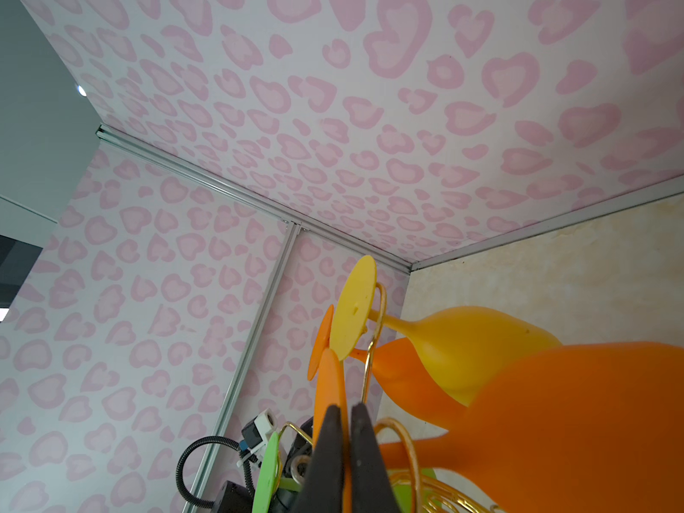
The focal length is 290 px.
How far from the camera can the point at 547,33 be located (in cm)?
27.7

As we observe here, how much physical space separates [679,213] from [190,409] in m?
0.977

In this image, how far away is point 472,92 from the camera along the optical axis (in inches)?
14.03

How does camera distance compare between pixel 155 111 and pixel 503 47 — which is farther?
pixel 155 111

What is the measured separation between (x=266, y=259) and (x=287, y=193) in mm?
196

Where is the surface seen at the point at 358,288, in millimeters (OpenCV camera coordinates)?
(12, 22, 210)

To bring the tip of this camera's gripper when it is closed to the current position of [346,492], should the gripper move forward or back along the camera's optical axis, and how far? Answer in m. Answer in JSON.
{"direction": "back", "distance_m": 0.024}

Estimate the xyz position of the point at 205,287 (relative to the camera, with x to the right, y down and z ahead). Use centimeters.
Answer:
(-38.1, 8.1, 80.0)

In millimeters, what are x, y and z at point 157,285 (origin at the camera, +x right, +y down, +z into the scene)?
(-495, 72, 768)

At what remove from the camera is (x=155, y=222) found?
2.591ft

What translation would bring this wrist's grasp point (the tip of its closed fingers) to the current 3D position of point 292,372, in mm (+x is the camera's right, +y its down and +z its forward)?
(-143, 263, 736)

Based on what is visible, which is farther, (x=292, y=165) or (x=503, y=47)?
(x=292, y=165)

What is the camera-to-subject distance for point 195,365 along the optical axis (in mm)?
762

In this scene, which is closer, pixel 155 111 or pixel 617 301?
pixel 617 301

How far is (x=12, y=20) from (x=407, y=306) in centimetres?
230.1

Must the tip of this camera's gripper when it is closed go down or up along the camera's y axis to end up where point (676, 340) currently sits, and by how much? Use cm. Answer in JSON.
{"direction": "down", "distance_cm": 2.9}

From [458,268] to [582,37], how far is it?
47.2cm

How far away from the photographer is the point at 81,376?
69.2 centimetres

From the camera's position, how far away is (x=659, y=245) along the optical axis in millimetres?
334

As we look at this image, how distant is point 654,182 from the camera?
1.231 ft

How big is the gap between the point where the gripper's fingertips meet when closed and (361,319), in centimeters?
9.1

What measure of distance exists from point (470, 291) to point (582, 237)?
22.7 cm

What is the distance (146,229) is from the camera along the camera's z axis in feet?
2.561

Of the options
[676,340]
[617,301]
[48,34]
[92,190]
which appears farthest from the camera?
[92,190]

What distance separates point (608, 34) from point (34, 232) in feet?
9.904

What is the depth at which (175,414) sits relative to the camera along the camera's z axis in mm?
732

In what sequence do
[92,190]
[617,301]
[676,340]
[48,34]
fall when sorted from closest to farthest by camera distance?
[676,340]
[617,301]
[48,34]
[92,190]
